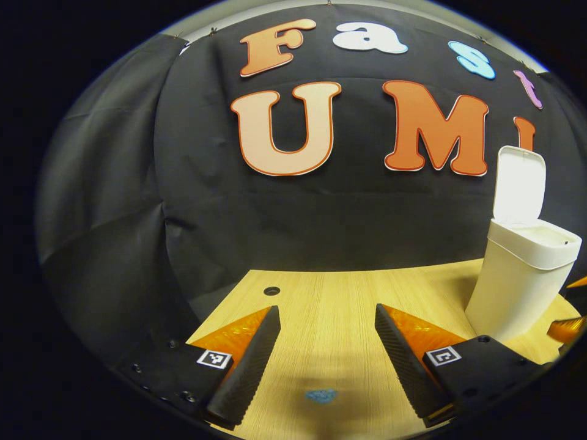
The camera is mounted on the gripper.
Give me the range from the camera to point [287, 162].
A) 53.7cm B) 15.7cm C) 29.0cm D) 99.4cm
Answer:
A
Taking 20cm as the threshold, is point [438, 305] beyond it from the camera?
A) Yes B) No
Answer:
A
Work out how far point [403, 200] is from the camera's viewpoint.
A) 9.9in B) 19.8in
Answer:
B
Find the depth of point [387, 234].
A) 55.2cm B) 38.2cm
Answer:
A
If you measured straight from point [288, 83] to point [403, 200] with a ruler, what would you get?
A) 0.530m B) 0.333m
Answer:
A
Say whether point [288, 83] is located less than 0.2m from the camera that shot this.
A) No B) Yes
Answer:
A
